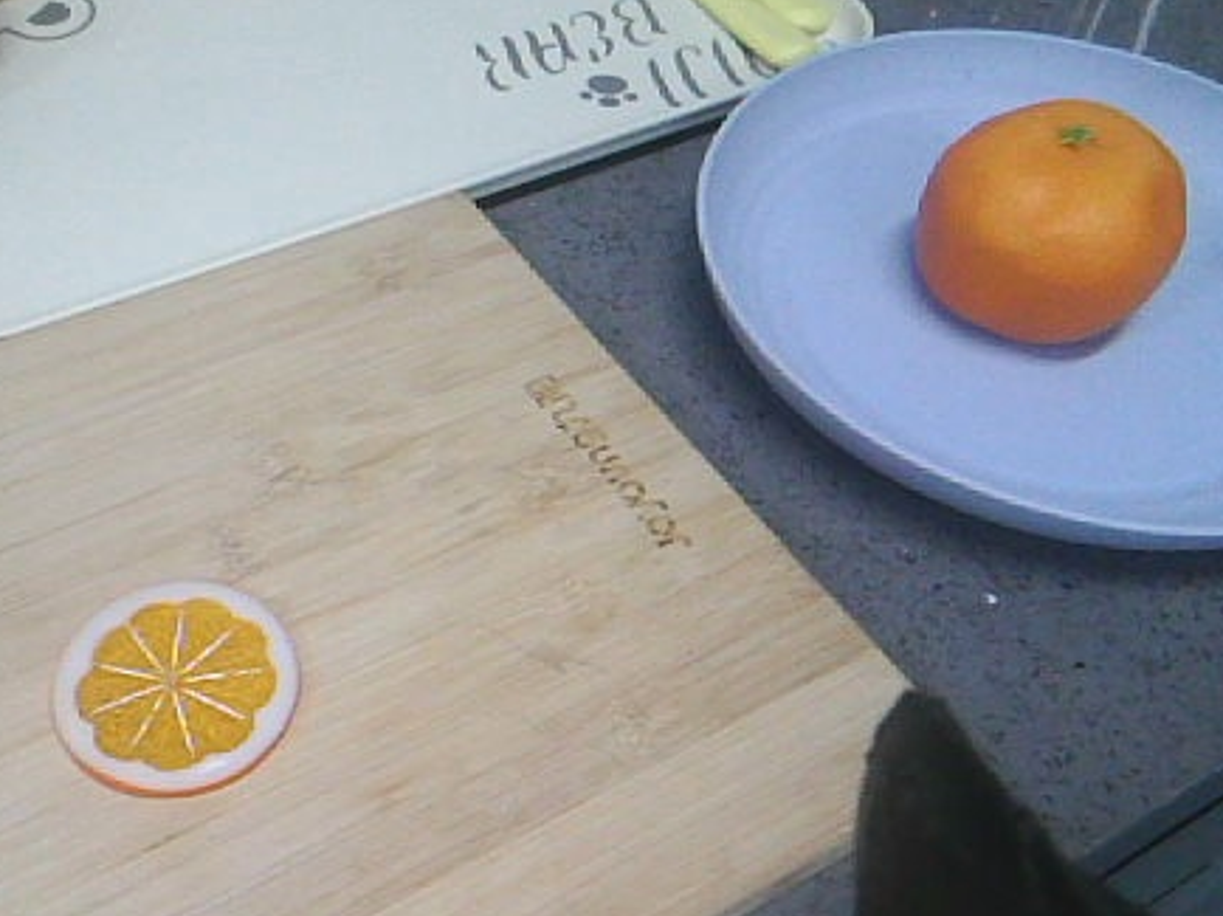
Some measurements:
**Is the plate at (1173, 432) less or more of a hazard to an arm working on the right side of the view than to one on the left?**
more

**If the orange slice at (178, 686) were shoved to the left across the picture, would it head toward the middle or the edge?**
the edge

